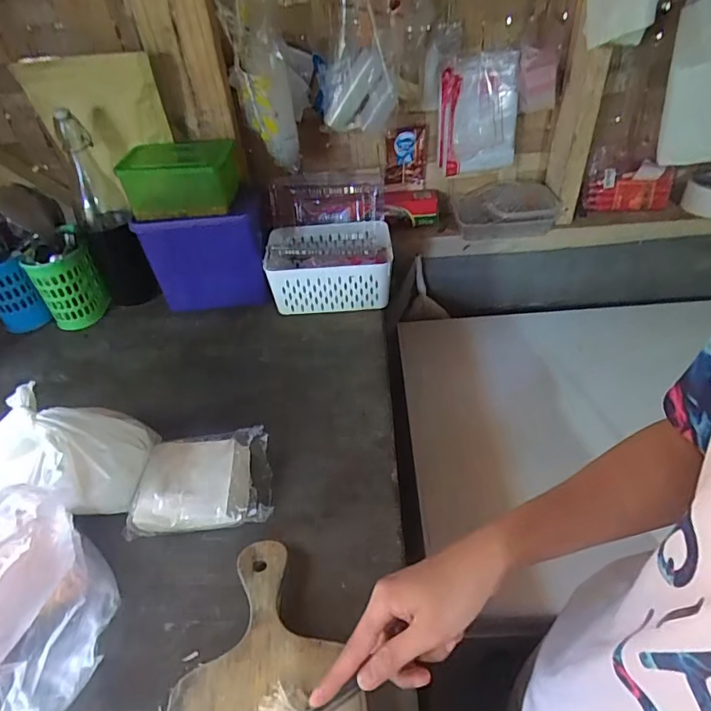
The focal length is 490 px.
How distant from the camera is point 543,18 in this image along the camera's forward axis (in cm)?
74.6

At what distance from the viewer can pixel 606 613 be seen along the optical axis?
38.3 cm

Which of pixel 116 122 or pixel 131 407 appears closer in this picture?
pixel 131 407

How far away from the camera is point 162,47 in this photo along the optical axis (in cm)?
77.9

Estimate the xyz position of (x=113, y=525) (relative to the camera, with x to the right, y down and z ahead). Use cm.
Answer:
(-27.1, 19.0, 55.3)

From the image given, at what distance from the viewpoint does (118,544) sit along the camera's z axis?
525 millimetres

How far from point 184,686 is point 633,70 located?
3.412ft

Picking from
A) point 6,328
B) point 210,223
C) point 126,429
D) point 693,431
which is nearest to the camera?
point 693,431

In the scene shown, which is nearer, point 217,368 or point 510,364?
point 217,368

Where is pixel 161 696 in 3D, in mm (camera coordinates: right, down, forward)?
(-165, 290, 419)

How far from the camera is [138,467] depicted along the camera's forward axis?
1.842 ft

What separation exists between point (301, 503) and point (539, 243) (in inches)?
24.87

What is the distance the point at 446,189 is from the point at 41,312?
74.0 cm

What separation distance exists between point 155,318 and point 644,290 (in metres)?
0.901

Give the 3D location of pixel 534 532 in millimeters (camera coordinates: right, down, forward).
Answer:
(141, 140, 390)

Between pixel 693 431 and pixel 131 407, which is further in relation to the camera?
pixel 131 407

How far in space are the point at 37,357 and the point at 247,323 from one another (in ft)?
1.097

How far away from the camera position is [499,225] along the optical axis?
843 mm

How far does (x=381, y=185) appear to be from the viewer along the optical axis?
893 mm

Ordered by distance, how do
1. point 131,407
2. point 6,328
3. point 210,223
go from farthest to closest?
point 6,328
point 210,223
point 131,407

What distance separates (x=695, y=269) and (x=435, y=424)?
562 mm

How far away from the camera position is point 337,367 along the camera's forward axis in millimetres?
720

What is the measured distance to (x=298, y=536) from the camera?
52.3cm
